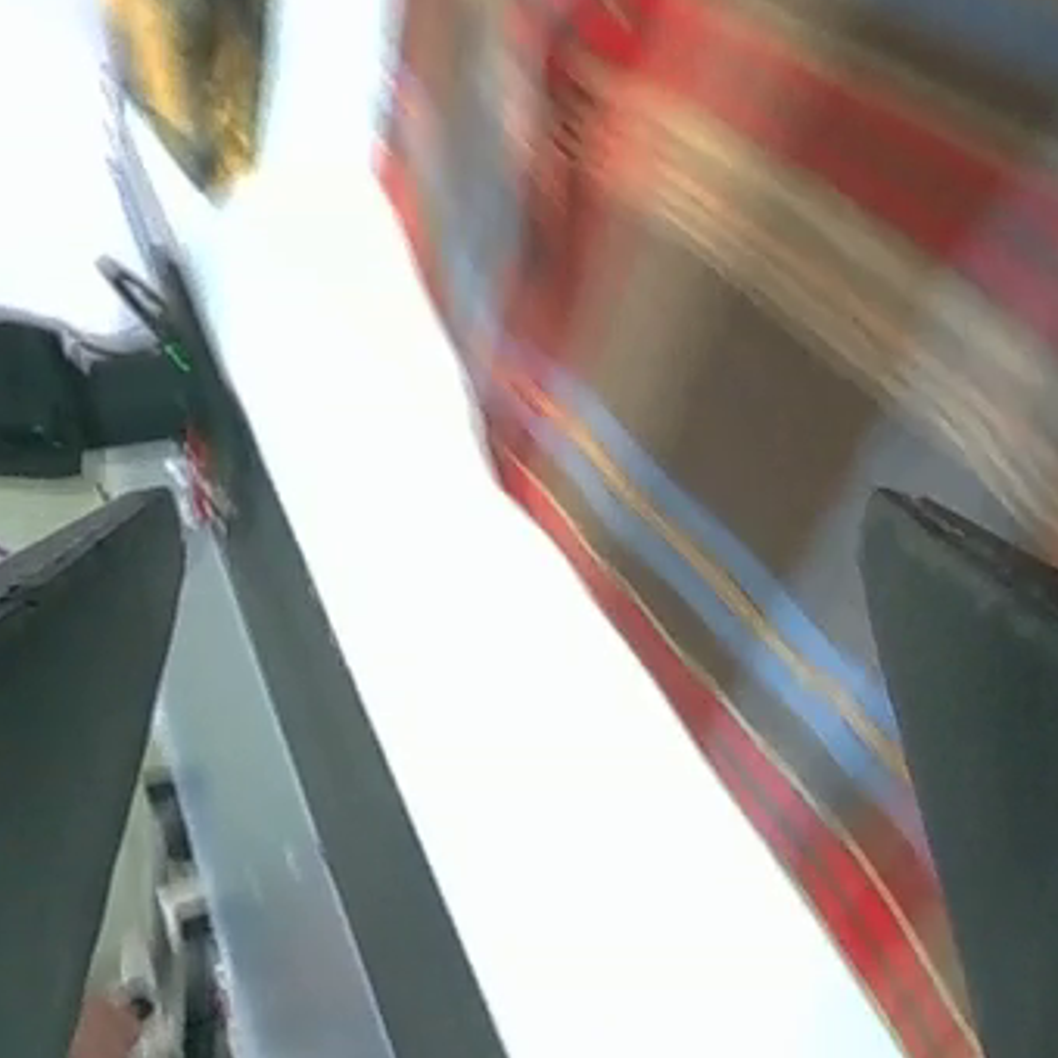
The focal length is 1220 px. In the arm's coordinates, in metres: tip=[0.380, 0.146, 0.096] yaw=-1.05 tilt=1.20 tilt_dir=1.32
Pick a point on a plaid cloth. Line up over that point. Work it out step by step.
Plaid cloth: pixel (956, 70)
Where the gripper would land: (929, 428)
Offset right in the picture ≈ 0.004 m
Offset up in the picture ≈ 0.052 m
Picture right, in the arm's axes = (cos(yaw), sin(yaw)) = (cos(-1.05), sin(-1.05)) = (0.498, -0.867)
Picture up, in the arm's axes = (-sin(yaw), cos(yaw)) = (0.867, 0.498)
Move = offset right × picture right + offset up × picture up = 0.004 × (0.498, -0.867) + 0.052 × (0.867, 0.498) = (0.047, 0.022) m
Goal = tip + move = (0.380, 0.146) + (0.047, 0.022) = (0.427, 0.168) m
Distance to move = √(0.047² + 0.022²) = 0.052 m
Already lined up (within 0.02 m)? 0.052 ≥ 0.02, so no
